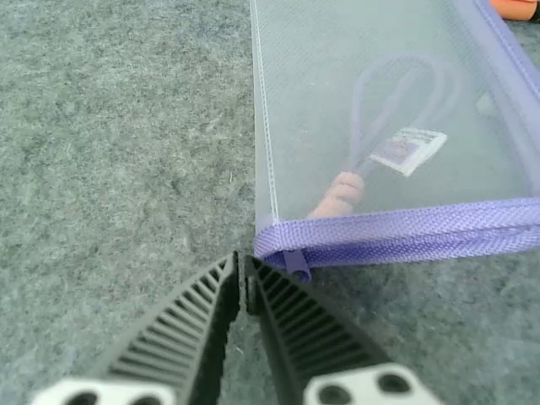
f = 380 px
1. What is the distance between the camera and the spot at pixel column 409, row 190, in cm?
17.2 cm.
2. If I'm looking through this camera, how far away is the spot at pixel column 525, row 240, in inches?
6.6 in.
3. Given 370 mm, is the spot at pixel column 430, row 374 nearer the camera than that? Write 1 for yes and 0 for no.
1
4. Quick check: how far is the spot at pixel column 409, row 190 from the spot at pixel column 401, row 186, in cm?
0.4 cm.
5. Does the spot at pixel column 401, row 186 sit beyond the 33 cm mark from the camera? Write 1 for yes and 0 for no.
0
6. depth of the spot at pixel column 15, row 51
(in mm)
211 mm.
